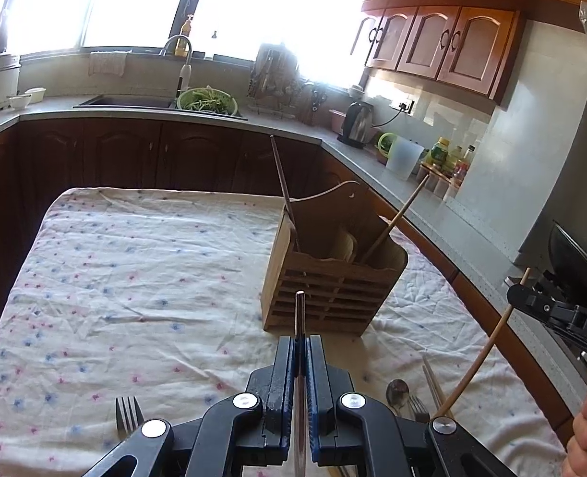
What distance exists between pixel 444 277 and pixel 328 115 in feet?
4.497

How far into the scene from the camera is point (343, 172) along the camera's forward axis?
1152mm

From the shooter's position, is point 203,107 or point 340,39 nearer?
point 203,107

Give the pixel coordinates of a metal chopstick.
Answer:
(298, 409)

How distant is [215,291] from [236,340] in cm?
8.4

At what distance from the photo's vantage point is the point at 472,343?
0.436 metres

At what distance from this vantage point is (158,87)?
1391 millimetres

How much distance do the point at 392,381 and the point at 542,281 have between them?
62.1 centimetres

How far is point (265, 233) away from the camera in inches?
21.51

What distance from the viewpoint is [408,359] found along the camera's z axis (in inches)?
14.70

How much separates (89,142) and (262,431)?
133.5cm

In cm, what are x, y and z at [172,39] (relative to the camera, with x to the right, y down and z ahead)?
(-60.8, -102.7, 116.5)

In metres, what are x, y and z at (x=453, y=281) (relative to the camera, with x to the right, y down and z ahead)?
(0.397, 0.099, 0.652)

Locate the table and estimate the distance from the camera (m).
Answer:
(142, 289), 0.341 m

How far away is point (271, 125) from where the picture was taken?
1285 millimetres

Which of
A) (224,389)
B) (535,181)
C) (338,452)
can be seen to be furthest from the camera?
(535,181)

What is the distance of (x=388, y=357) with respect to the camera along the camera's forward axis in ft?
1.206

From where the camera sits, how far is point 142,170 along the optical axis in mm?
1148

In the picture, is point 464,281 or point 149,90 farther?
point 149,90
